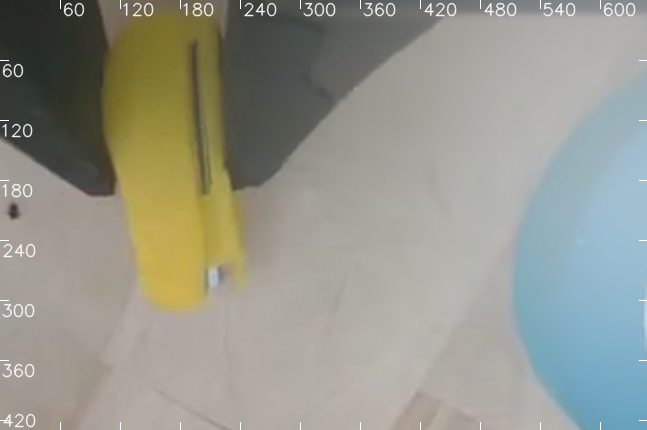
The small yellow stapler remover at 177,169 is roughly 1.4 cm across.
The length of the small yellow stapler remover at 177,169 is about 3.9 cm.
